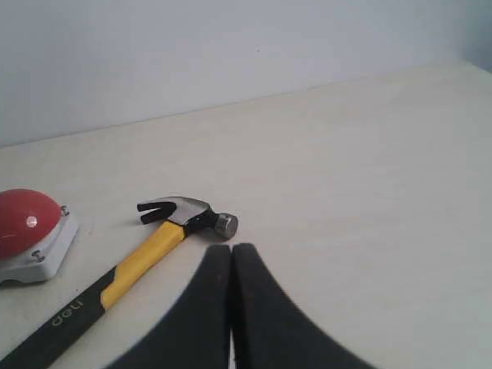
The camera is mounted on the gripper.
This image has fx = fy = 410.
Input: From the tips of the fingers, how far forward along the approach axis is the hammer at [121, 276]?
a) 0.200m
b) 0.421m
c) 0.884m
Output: a
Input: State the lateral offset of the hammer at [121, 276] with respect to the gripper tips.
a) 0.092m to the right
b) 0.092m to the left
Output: b
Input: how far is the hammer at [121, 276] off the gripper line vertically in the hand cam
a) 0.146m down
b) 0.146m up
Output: a
